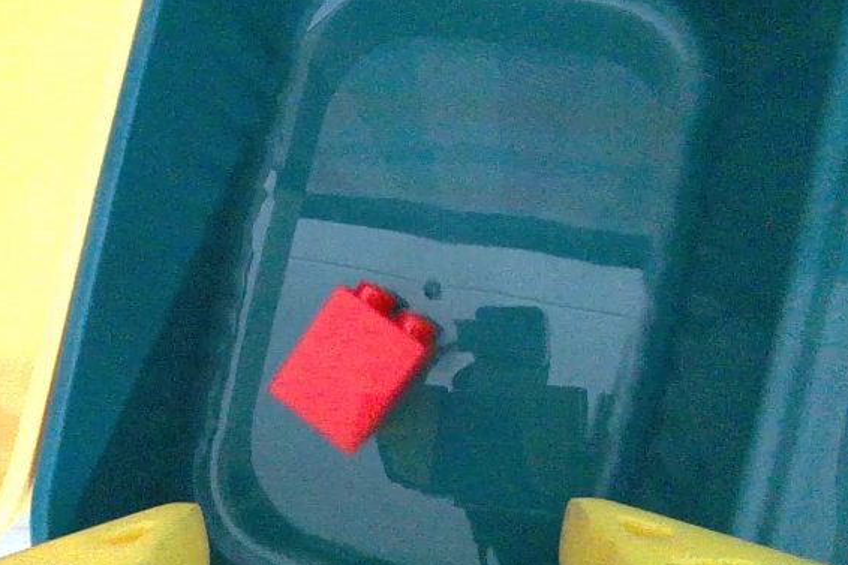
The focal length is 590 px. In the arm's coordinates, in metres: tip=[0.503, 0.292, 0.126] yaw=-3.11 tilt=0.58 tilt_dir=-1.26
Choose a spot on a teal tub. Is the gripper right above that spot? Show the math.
Teal tub: at (574, 150)
Spot straight below the gripper: (436, 446)
Offset right in the image ≈ 0.047 m
Offset up in the image ≈ 0.095 m
Image right, in the arm's axes = (cos(yaw), sin(yaw)) = (cos(-3.11), sin(-3.11)) = (-1.000, -0.032)
Image up, in the arm's axes = (-sin(yaw), cos(yaw)) = (0.032, -1.000)
Move = offset right · image right + offset up · image up = 0.047 · (-1.000, -0.032) + 0.095 · (0.032, -1.000) = (-0.044, -0.097) m
Target = tip + move = (0.503, 0.292) + (-0.044, -0.097) = (0.459, 0.195) m
Length of the move = √((-0.044)² + (-0.097)²) = 0.107 m
Lined up (within 0.02 m)? 0.107 ≥ 0.02, so no
